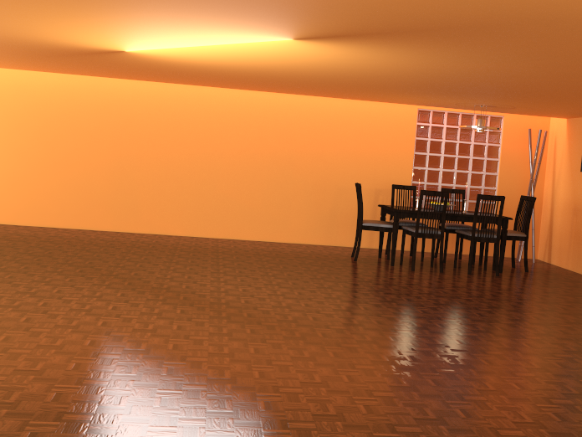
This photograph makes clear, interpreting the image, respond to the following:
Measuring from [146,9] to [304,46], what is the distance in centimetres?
116

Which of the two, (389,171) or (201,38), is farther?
(389,171)

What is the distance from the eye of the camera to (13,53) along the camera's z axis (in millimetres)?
6319

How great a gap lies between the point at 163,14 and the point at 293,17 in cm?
73

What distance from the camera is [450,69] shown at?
16.7 ft

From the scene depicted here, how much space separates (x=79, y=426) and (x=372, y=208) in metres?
6.46

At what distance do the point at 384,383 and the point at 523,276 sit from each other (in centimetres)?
442

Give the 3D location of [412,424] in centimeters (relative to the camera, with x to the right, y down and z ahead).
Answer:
(49, 82, 299)

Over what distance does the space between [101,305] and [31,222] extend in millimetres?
4210

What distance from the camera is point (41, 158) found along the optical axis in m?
8.42

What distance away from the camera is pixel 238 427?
2.82m

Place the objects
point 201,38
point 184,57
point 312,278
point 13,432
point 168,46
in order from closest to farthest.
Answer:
point 13,432 < point 201,38 < point 168,46 < point 184,57 < point 312,278

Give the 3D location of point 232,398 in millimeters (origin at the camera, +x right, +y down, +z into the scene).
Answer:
(-243, 749, 3139)

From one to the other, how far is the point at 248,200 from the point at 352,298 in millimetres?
3359

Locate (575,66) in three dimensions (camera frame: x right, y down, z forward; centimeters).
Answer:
(175, -93, 451)

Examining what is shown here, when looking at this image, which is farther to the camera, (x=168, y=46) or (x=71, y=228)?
(x=71, y=228)

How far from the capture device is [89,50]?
18.7 feet

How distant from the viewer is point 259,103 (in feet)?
28.3

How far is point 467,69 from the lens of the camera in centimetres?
506

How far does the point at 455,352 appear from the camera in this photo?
419 centimetres

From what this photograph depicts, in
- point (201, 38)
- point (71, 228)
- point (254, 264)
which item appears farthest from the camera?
point (71, 228)

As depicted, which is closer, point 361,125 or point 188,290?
point 188,290

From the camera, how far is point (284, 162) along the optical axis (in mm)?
8709
